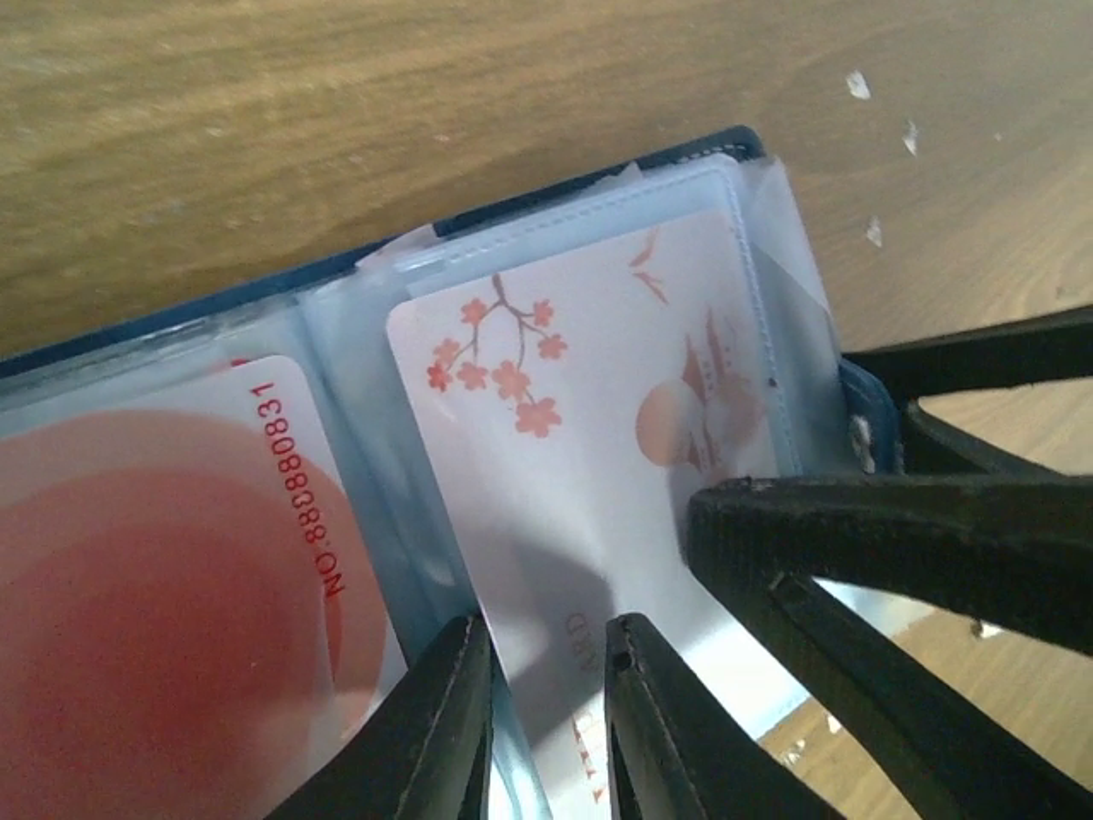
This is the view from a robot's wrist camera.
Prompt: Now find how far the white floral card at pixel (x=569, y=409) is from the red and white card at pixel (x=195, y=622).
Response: approx. 2.0 inches

